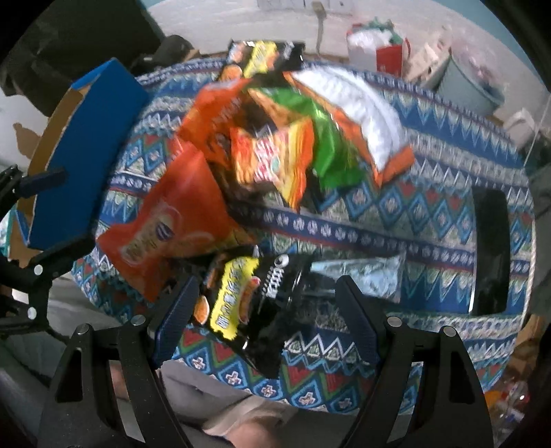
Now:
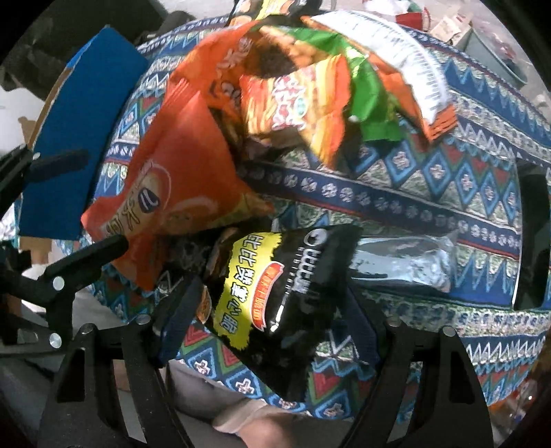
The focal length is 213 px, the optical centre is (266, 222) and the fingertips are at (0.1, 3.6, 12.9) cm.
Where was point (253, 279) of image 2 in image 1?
[239, 289]
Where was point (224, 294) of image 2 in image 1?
[218, 301]
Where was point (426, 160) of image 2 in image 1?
[381, 196]
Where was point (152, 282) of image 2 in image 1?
[156, 294]
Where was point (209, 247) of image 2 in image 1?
[204, 267]
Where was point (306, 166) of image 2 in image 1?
[281, 205]
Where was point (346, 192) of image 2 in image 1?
[312, 225]
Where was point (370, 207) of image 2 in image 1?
[330, 236]
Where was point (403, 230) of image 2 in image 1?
[359, 254]
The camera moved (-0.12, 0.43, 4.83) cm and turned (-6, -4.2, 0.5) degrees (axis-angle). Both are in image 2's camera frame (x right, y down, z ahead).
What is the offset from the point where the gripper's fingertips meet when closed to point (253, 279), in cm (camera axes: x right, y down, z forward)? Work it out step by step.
In image 1: (239, 289)
Lens distortion: too large to triangulate
Estimated depth: about 10.1 cm
Right of the camera = (x - centre x) * depth / focal length = (253 - 266) * 10.1 / 213 = -0.6 cm
Down from the camera = (y - centre y) * depth / focal length = (279 - 222) * 10.1 / 213 = 2.7 cm
Offset = (right, down, depth) - fingertips = (-0.6, 2.7, 10.1) - (0.1, 3.6, 12.9) = (-0.7, -0.9, -2.8) cm
Between the fingers? maybe
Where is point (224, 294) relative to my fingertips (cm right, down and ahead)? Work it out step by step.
In image 1: (218, 301)
Lens distortion: too large to triangulate
Estimated depth: about 11.0 cm
Right of the camera: about -2.3 cm
Down from the camera: about 3.9 cm
Offset = (right, down, depth) - fingertips = (-2.3, 3.9, 11.0) - (0.1, 3.6, 12.9) = (-2.4, 0.3, -1.9) cm
Between the fingers? maybe
